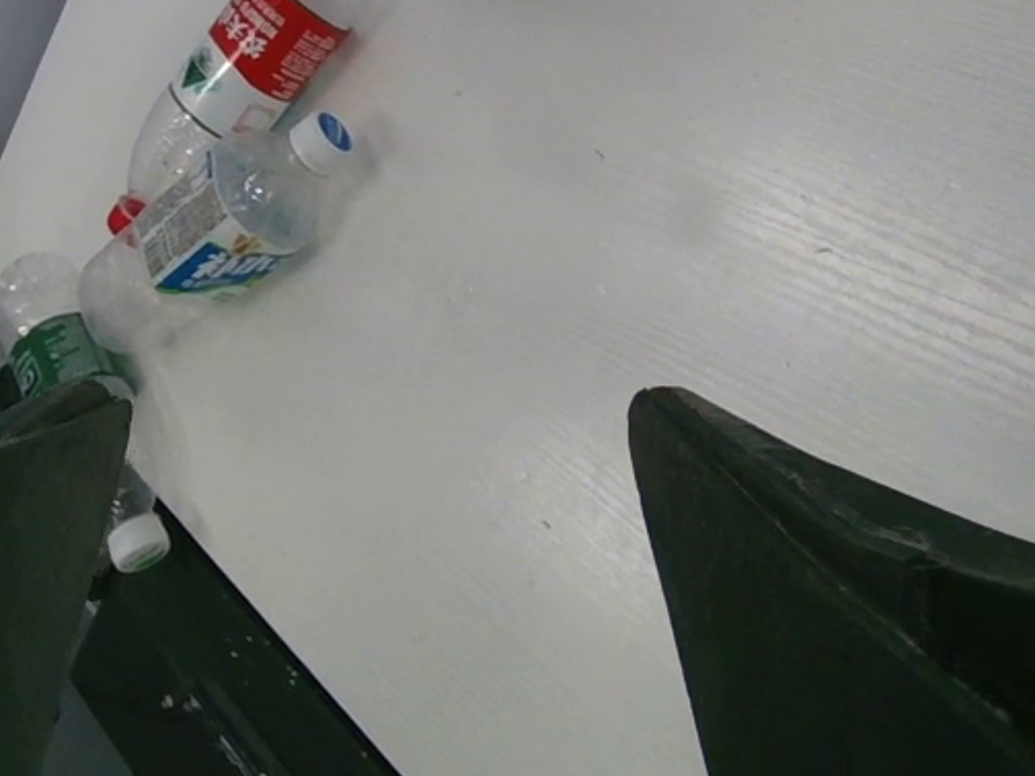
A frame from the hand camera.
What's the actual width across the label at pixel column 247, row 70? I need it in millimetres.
A grasp on the label at pixel column 247, row 70 requires a jaw opening of about 59 mm.
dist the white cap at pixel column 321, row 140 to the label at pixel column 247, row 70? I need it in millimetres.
A string stretched from the white cap at pixel column 321, row 140 to the label at pixel column 247, row 70 would measure 69 mm.
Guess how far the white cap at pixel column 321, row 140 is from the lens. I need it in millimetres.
The picture puts the white cap at pixel column 321, row 140 at a depth of 458 mm.
